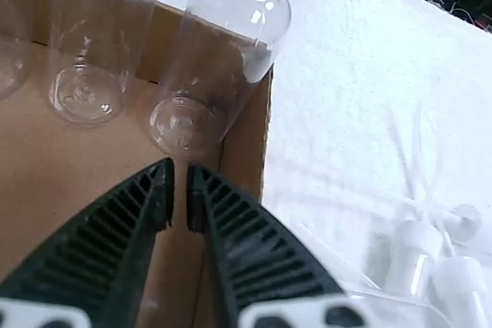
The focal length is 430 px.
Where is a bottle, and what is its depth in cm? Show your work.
Location: (100, 3)
Edge pixels: (51, 7), (152, 10)
Size in pixels = √((152 - 51)² + (10 - 7)²) = 101 px
Real size ≈ 4.3 cm
Depth = focal length · real size / size in pixels = 430 · 4.3 / 101 = 18.3 cm
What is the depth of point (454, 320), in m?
0.22
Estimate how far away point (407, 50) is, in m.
0.40
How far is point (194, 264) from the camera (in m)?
0.20
